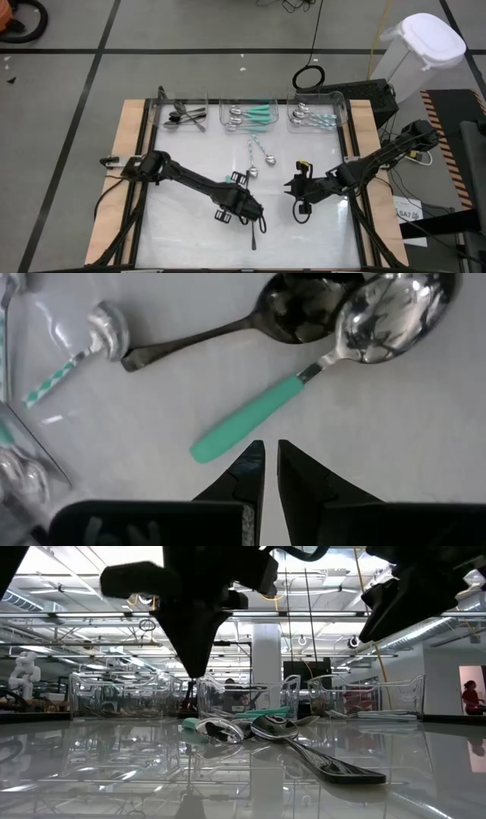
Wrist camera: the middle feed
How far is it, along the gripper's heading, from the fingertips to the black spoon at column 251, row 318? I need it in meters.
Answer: 0.046 meters
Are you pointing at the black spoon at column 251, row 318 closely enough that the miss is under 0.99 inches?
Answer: no
